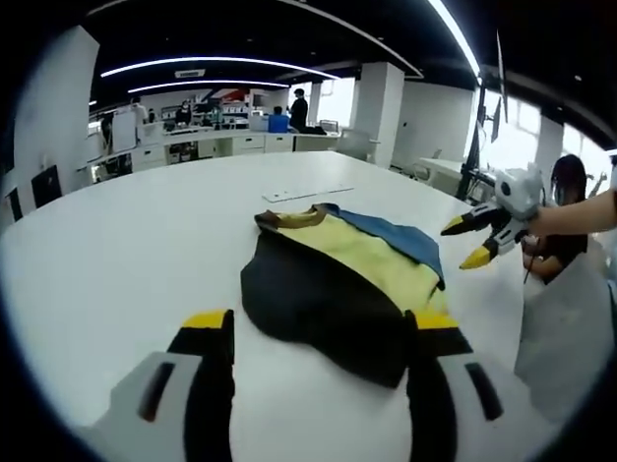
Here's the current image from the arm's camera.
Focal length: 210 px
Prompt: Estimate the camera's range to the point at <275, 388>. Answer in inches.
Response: 5.7 in.

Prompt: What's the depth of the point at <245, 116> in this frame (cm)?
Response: 546.3 cm.

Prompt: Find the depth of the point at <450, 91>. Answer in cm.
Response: 320.1 cm.

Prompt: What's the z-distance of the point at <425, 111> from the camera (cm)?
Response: 388.3 cm.

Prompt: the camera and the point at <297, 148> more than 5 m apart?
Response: No.

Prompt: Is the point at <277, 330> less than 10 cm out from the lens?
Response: No.

